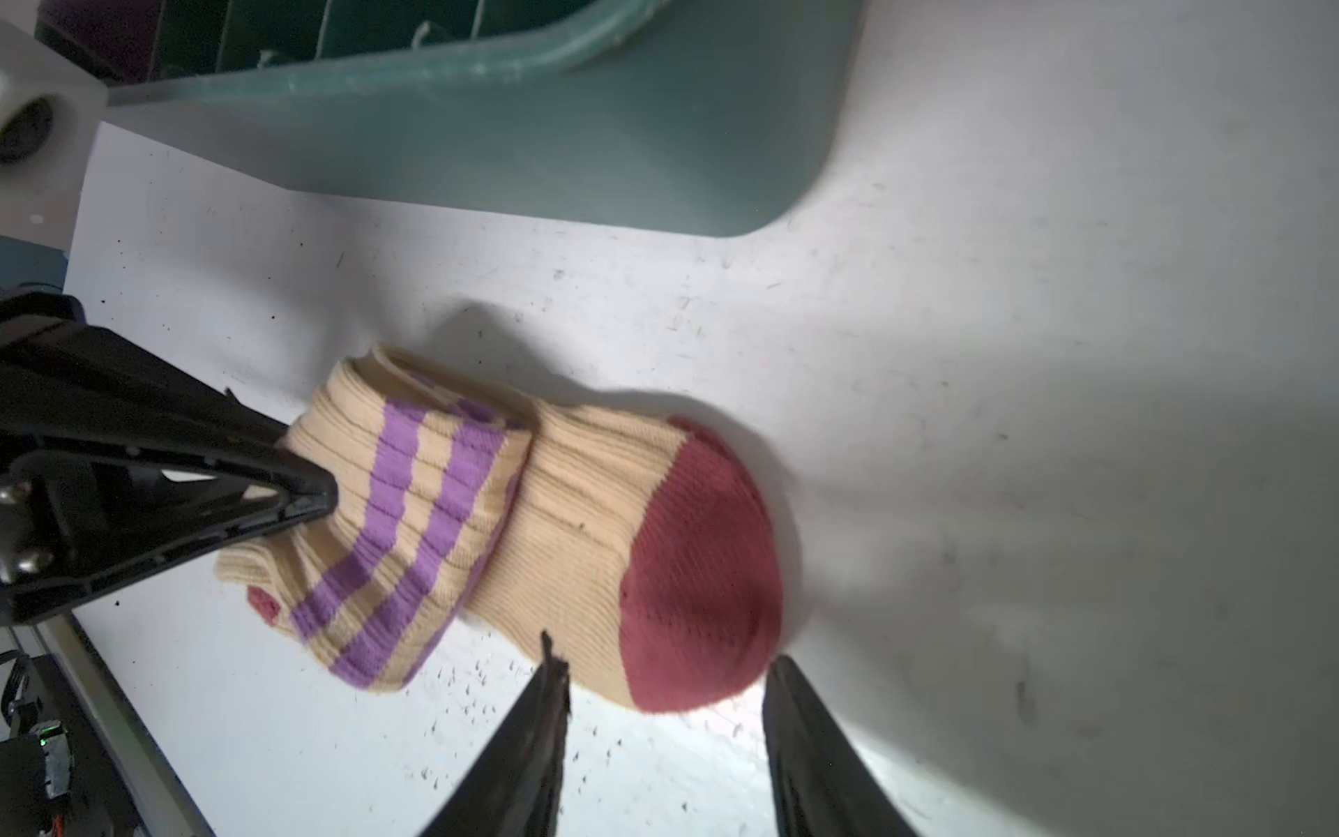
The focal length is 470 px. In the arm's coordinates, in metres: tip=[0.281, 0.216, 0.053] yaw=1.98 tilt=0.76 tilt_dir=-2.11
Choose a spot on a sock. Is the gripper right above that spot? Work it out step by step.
Sock: at (360, 582)
Where the gripper would land: (708, 641)
Gap right in the picture: about -0.107 m
Gap up in the picture: about 0.008 m
Picture right, in the arm's axes = (cos(yaw), sin(yaw)) = (cos(1.98), sin(1.98)) = (-0.398, 0.917)
Picture up, in the arm's axes = (-sin(yaw), cos(yaw)) = (-0.917, -0.398)
Move = gap right * picture right + gap up * picture up = -0.107 * (-0.398, 0.917) + 0.008 * (-0.917, -0.398) = (0.035, -0.101) m
Target = tip + move = (0.281, 0.216) + (0.035, -0.101) = (0.316, 0.115) m
Distance to move = sqrt(0.035^2 + (-0.101)^2) = 0.107 m
Lined up (within 0.02 m)? 0.107 >= 0.02, so no
